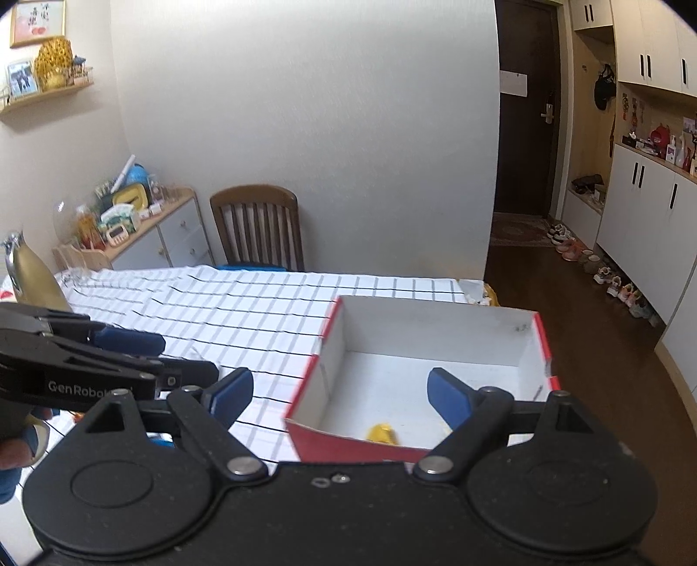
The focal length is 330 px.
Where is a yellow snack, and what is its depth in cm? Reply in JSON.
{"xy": [382, 433], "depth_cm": 32.4}
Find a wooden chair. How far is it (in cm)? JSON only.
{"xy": [259, 226], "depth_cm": 122.9}
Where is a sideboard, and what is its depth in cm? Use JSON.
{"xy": [161, 235], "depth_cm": 101.1}
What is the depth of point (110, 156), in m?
0.993
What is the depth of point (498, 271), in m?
1.842
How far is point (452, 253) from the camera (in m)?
1.220
